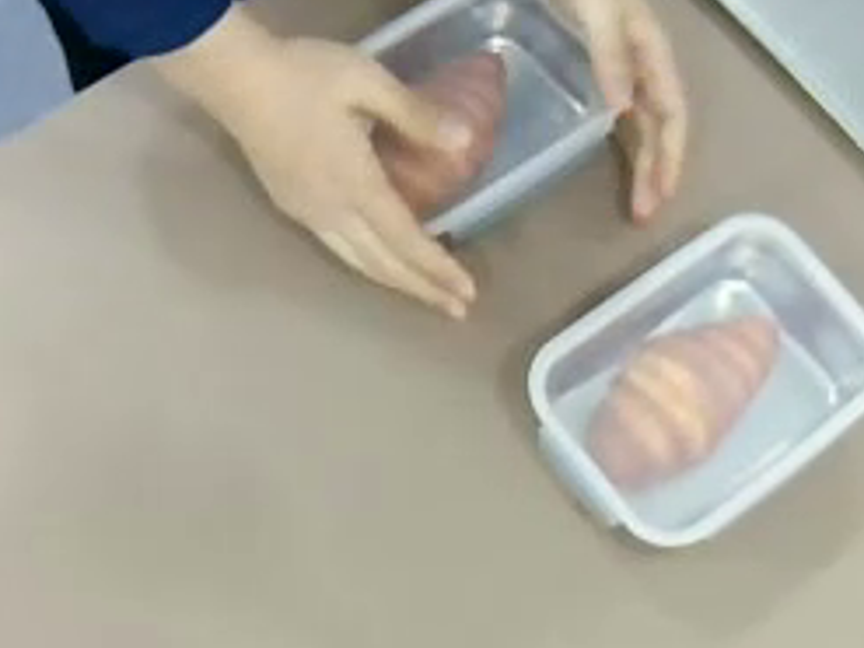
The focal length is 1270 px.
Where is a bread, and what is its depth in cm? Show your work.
Position in the image: (680, 397)
Endpoints: (641, 349), (727, 436)
Apparent size = sqrt((727 - 641)^2 + (436 - 349)^2) = 122 px
True size ≈ 7.0 cm
Distance from the camera = focal length * true size / apparent size = 1270 * 7.0 / 122 = 72.9 cm
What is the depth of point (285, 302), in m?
0.756
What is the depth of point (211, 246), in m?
0.769
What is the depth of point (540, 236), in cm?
76.5
